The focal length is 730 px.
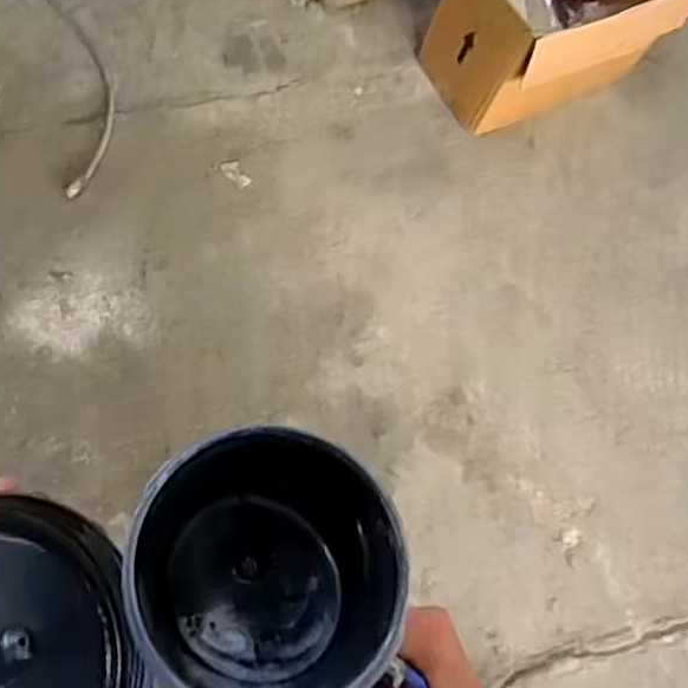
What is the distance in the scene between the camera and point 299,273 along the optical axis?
5.294ft

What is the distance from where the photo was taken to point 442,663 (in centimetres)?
40.6

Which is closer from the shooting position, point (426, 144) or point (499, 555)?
point (499, 555)

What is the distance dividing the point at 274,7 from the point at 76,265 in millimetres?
862

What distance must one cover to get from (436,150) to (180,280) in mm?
694

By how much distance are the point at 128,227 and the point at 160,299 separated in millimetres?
194

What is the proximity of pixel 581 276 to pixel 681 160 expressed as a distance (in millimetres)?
434

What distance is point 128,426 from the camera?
143.0 centimetres

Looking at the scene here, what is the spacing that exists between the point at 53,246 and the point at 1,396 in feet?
1.15

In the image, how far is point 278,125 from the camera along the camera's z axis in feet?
5.70

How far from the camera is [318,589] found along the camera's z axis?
342 millimetres

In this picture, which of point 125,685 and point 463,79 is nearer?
point 125,685

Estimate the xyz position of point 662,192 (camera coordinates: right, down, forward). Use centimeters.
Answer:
(74.7, -36.9, 185.4)

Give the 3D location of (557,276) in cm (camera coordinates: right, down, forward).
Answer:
(46.6, -15.7, 171.5)

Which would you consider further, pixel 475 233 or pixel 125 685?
pixel 475 233

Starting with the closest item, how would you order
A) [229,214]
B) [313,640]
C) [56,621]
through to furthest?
[56,621]
[313,640]
[229,214]

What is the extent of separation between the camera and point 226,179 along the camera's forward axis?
1.66m

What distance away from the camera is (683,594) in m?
1.51

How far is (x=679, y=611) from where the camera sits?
1496 mm

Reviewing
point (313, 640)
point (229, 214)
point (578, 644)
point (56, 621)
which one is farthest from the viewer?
point (229, 214)

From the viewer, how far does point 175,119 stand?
5.540ft

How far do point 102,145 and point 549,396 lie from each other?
1.14 meters

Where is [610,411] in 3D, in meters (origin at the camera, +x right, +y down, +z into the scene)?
(0.543, 0.136, 1.628)
